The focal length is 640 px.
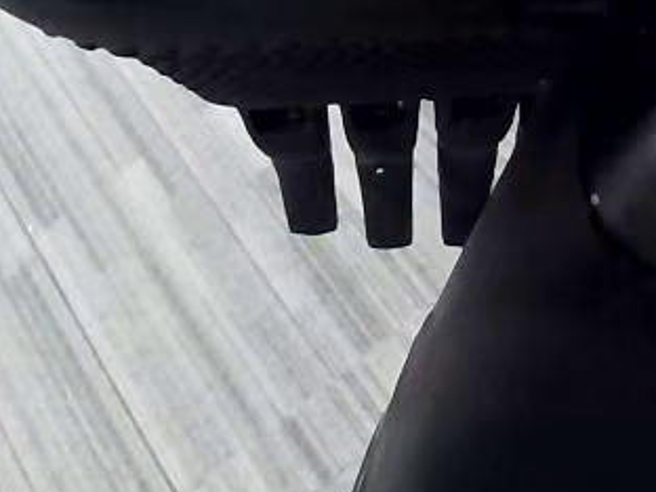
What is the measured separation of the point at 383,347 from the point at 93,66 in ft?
1.623

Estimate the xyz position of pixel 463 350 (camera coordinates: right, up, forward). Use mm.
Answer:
(16, -12, 74)

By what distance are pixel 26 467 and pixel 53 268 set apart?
207mm

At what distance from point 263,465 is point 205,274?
0.205 m

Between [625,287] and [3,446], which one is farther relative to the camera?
[3,446]

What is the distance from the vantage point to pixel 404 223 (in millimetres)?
158

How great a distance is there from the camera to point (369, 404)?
601mm

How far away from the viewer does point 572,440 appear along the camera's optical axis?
0.069 m

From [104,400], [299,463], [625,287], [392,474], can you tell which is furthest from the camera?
[104,400]

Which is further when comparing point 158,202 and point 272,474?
point 158,202

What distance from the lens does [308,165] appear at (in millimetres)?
126

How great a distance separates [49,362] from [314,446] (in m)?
0.302

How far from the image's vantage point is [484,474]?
7.8 cm

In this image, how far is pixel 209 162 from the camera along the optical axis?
28.80 inches

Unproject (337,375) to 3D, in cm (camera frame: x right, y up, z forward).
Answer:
(1.1, -12.5, 61.9)

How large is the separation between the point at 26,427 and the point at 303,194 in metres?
0.666

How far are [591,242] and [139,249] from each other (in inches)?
27.70

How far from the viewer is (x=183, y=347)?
26.62 inches

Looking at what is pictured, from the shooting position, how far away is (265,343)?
651mm

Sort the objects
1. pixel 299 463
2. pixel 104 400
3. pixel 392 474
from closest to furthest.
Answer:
pixel 392 474 → pixel 299 463 → pixel 104 400

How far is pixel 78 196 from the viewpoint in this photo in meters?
0.769

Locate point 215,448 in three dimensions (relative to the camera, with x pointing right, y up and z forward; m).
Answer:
(-0.105, -0.196, 0.636)

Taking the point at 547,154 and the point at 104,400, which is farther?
the point at 104,400
